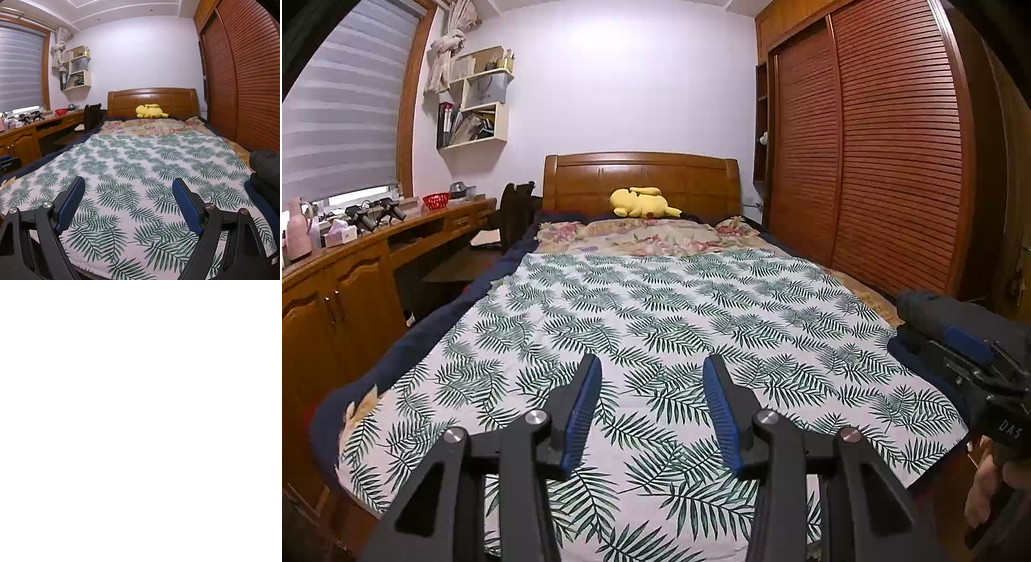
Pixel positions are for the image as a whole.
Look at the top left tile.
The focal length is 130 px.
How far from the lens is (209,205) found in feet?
0.25

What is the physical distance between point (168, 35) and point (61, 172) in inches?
98.62

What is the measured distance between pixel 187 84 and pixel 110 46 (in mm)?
1507

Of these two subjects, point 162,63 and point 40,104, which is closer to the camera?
point 40,104

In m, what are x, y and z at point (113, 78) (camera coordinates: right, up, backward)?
(-0.438, 1.072, -2.102)

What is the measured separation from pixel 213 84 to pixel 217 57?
1.241ft

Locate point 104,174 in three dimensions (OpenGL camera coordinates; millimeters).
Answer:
(-174, -171, -621)

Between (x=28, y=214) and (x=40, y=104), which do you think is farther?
(x=40, y=104)

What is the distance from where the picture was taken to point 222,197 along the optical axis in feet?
1.29

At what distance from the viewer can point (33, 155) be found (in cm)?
107.7

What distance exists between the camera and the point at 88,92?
221.6cm

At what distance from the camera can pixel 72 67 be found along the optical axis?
1911 millimetres

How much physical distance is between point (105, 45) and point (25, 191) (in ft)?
8.20

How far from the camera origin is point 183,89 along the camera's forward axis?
1.97 m

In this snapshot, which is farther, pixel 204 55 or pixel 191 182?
pixel 204 55

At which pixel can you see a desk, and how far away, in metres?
(24, 131), 0.965 metres

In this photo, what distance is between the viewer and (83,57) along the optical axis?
185.3 cm

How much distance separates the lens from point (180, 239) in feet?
0.85
